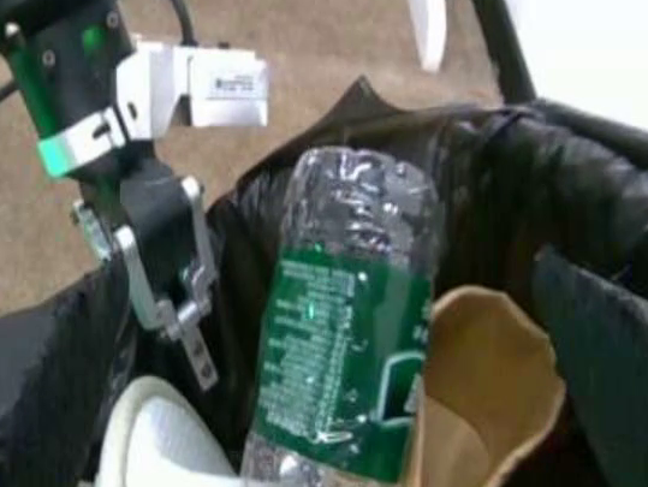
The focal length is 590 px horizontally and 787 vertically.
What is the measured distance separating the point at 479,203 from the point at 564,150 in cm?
3.5

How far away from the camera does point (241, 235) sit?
0.28 metres

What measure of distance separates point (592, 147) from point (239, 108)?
156 millimetres

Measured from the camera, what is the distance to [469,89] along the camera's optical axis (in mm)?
859

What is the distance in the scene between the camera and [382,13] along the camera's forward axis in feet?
2.86

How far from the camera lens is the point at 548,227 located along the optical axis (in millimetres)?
204

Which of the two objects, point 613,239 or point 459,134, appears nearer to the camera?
point 613,239

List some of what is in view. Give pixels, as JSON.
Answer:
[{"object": "green label", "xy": [342, 364]}, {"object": "brown paper bag", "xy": [479, 387]}]

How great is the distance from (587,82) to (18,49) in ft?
2.10

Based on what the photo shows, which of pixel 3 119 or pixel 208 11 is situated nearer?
pixel 3 119

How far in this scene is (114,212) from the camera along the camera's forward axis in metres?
0.24

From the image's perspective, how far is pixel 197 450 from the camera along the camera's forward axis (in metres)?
0.23

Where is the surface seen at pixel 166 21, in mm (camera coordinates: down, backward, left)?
(-217, -768, 206)

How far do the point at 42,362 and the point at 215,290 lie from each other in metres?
0.19

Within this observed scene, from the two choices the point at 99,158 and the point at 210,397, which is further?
the point at 210,397

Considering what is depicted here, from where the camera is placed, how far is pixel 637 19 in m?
0.63

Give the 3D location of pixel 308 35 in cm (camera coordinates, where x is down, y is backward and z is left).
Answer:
(-20.9, -80.6, 2.3)

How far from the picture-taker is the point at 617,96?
654mm
